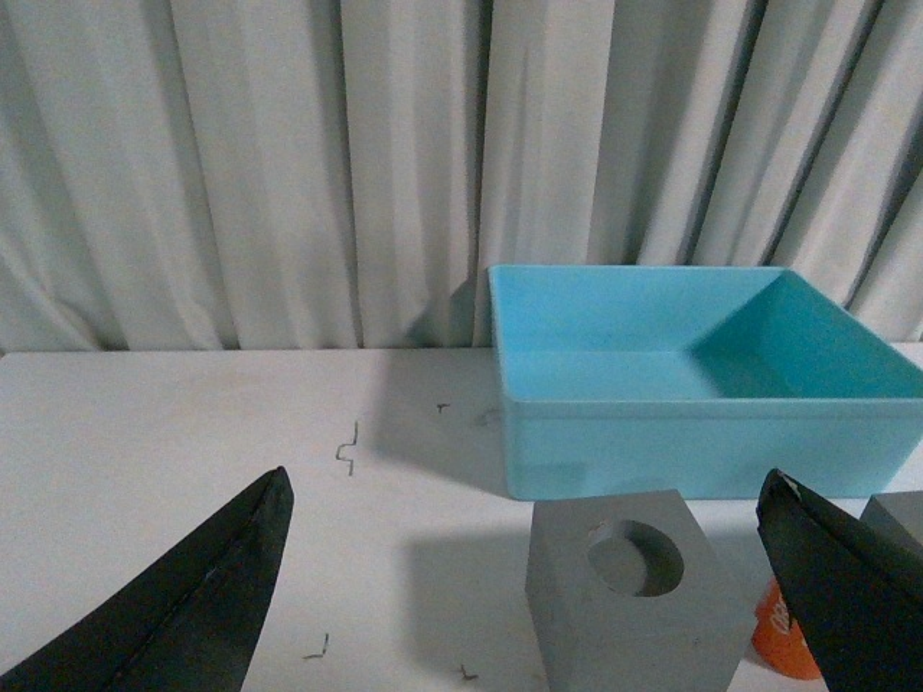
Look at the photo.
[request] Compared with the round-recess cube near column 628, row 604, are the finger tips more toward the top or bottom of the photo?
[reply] top
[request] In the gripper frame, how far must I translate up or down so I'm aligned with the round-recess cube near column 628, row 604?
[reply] down: 17.4 centimeters
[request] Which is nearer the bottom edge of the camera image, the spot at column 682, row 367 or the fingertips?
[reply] the fingertips
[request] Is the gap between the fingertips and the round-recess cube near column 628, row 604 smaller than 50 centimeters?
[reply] yes
